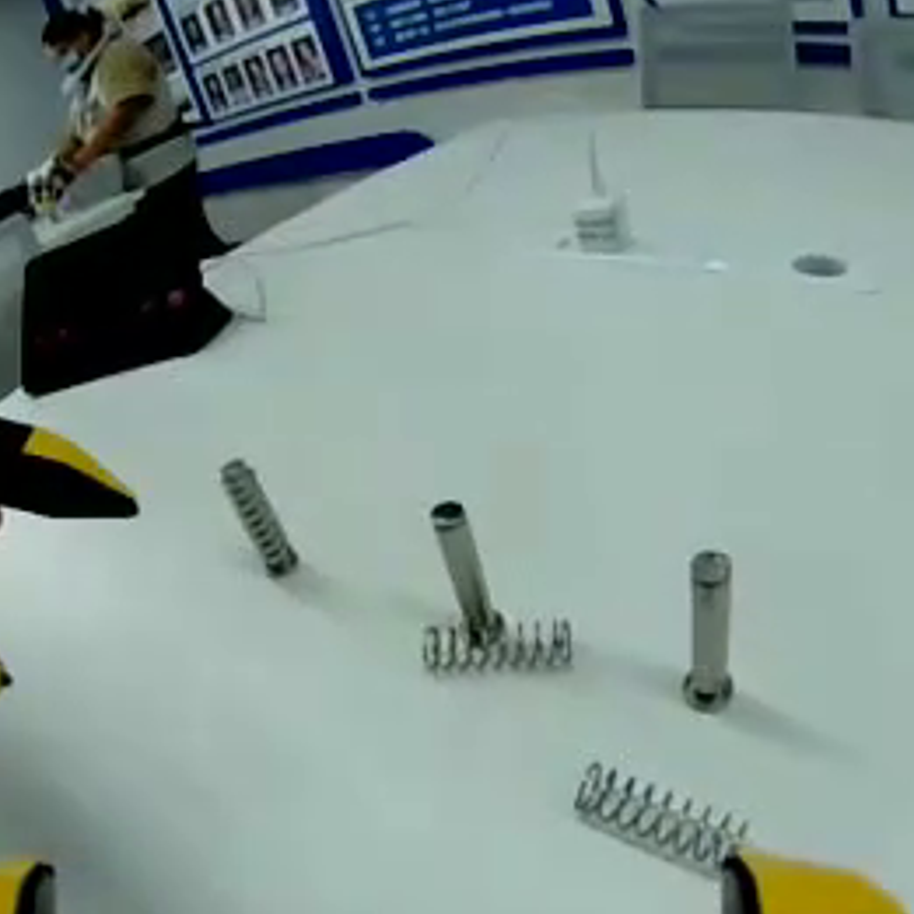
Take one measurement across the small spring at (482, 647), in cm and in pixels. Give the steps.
Physical size ≈ 5.4 cm
Edge pixels: (424, 650), (571, 644)
Apparent size = sqrt((571 - 424)^2 + (650 - 644)^2) = 147 px
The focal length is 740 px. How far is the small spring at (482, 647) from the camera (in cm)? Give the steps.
Depth = focal length * physical size / apparent size = 740 * 5.4 / 147 = 27.2 cm
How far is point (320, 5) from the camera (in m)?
2.438
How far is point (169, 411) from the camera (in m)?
0.525
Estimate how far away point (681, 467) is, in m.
0.309
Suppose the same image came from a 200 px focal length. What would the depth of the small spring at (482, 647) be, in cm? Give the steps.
Depth = focal length * physical size / apparent size = 200 * 5.4 / 147 = 7.3 cm
